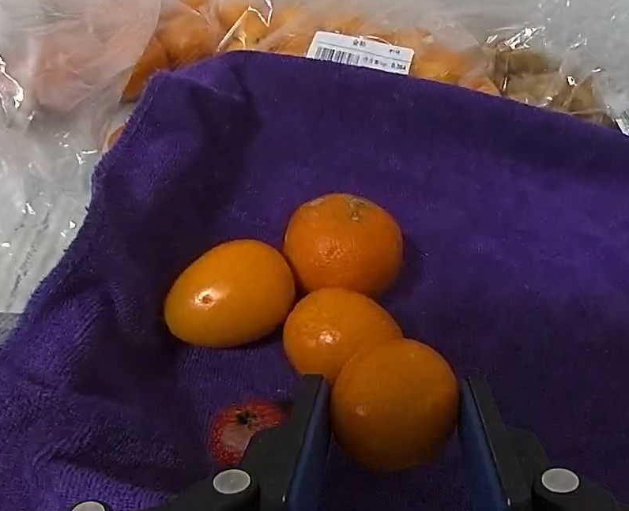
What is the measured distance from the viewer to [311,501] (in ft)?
0.274

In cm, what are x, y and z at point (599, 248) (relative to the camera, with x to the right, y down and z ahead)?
(13.7, -0.4, 20.7)

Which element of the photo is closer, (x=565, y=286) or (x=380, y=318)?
(x=380, y=318)

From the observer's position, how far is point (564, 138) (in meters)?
0.225

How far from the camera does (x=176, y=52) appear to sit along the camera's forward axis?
0.254 m

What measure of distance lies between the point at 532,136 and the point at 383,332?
0.500ft

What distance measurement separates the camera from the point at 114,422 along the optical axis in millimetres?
110

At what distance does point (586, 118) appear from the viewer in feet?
0.788

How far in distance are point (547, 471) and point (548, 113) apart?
0.205 meters

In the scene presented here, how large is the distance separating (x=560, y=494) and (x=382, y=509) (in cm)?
7.0

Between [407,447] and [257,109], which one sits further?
[257,109]

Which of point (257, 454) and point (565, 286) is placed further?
point (565, 286)

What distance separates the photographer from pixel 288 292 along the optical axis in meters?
0.149

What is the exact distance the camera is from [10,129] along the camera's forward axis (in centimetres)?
18.2

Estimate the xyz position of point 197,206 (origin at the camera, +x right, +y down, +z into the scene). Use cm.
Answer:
(-4.3, -1.8, 17.5)

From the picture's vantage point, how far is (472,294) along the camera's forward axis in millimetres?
180

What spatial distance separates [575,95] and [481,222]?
0.117 m

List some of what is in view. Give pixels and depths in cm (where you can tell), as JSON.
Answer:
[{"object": "purple towel", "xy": [560, 223], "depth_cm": 21.5}, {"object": "small red fruit", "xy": [242, 429]}]
